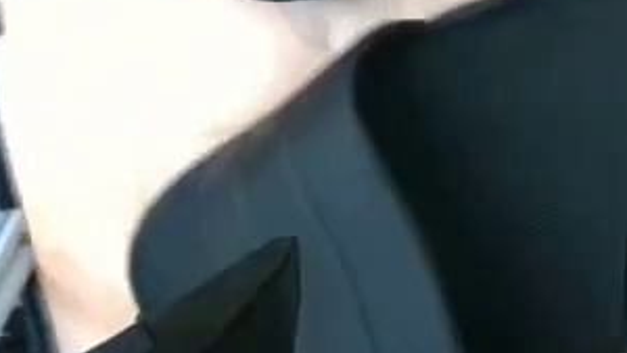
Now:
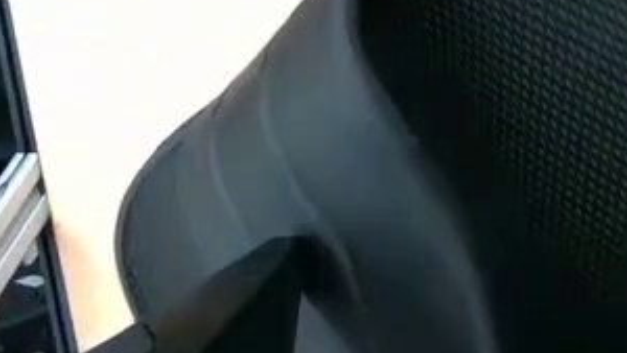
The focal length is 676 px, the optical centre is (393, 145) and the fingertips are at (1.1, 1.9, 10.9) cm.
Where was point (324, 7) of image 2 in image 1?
[329, 93]
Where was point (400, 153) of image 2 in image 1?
[392, 196]
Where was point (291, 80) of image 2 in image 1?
[304, 134]
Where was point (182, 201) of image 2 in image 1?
[204, 231]
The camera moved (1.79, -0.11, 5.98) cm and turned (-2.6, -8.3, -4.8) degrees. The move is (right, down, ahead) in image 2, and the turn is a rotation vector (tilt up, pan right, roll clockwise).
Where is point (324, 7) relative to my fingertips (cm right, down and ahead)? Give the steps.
Same point in image 1: (329, 93)
Lens distortion: small
With the camera's turn undone = (329, 93) rotated by (2.6, 8.3, 4.8) degrees = (433, 61)
Shift in x = 433 - 324 = 109 px
Pixels from centre = 433 - 393 = 40 px
Depth = (focal length * move right - pixels from centre * move ahead) / shift = (676 * 1.79 - 40 * 5.98) / 109 = (1210.04 - 239.2) / 109 = 970.84 / 109 = 8.9 cm
Right of the camera = (x - centre x) * depth / focal length = (324 - 393) * 8.9 / 676 = -0.9 cm
Down from the camera = (y - centre y) * depth / focal length = (7 - 145) * 8.9 / 676 = -1.8 cm
From the fingertips = (right, down, depth) - fingertips = (-0.9, -1.8, 8.9) - (1.1, 1.9, 10.9) = (-2.0, -3.7, -2.0) cm
Between the fingers? no
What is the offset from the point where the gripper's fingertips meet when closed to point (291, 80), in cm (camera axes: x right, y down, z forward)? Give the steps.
Same point in image 1: (304, 134)
Lens distortion: small
With the camera's turn undone = (304, 134) rotated by (2.6, 8.3, 4.8) degrees = (405, 100)
Shift in x = 405 - 291 = 114 px
Pixels from centre = 405 - 393 = 12 px
Depth = (focal length * move right - pixels from centre * move ahead) / shift = (676 * 1.79 - 12 * 5.98) / 114 = (1210.04 - 71.76) / 114 = 1138.28 / 114 = 10.0 cm
Right of the camera = (x - centre x) * depth / focal length = (291 - 393) * 10.0 / 676 = -1.5 cm
Down from the camera = (y - centre y) * depth / focal length = (80 - 145) * 10.0 / 676 = -1.0 cm
From the fingertips = (right, down, depth) - fingertips = (-1.5, -1.0, 10.0) - (1.1, 1.9, 10.9) = (-2.6, -2.9, -0.9) cm
Between the fingers? no
